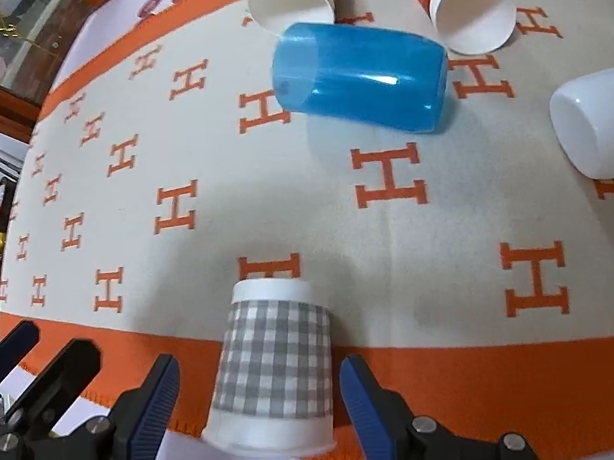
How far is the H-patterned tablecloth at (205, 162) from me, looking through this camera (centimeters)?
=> About 26.4 centimeters.
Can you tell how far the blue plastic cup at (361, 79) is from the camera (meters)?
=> About 0.161 meters.
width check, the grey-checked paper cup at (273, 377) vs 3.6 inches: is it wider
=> Nope.
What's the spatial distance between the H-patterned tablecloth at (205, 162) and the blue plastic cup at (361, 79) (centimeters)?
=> About 14.8 centimeters.
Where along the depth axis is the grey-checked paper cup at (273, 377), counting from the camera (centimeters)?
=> About 14.6 centimeters.
